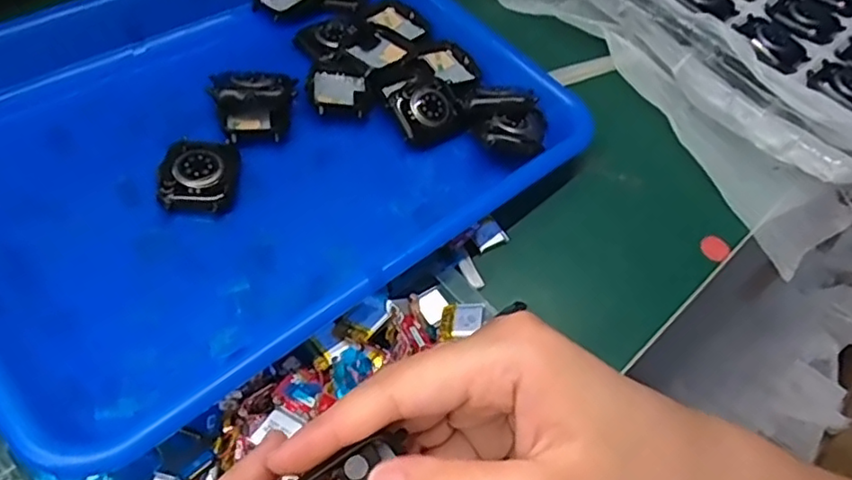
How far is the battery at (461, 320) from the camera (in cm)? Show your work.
Edges: (439, 322), (483, 322)
True size ~ 2.1 cm
Apparent size = 483 - 439 = 44 px
Focal length ~ 620 px
Depth = focal length * true size / apparent size = 620 * 2.1 / 44 = 29.6 cm
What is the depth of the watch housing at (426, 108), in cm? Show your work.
Edges: (410, 79), (443, 141)
True size ~ 4.1 cm
Apparent size = sqrt((443 - 410)**2 + (141 - 79)**2) = 70 px
Depth = focal length * true size / apparent size = 620 * 4.1 / 70 = 36.3 cm
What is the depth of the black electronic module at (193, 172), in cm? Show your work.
Edges: (157, 176), (240, 176)
True size ~ 4.2 cm
Apparent size = 240 - 157 = 83 px
Depth = focal length * true size / apparent size = 620 * 4.2 / 83 = 31.4 cm
